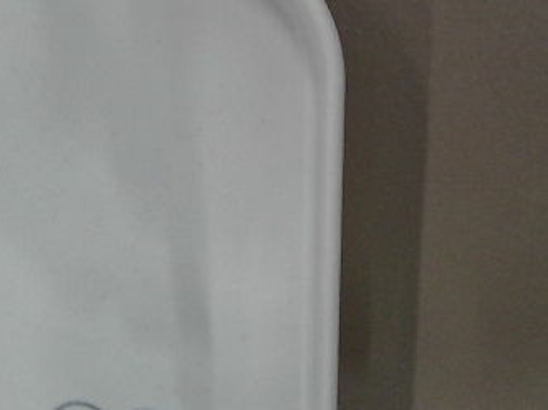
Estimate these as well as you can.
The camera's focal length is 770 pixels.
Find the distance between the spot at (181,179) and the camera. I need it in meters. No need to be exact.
0.18 m
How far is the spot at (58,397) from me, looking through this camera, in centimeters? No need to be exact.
21 cm
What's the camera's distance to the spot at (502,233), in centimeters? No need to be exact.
17 cm
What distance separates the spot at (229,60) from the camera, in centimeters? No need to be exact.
17 cm
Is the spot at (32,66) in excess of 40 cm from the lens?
nope
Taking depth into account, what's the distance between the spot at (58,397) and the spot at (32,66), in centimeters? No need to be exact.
9 cm
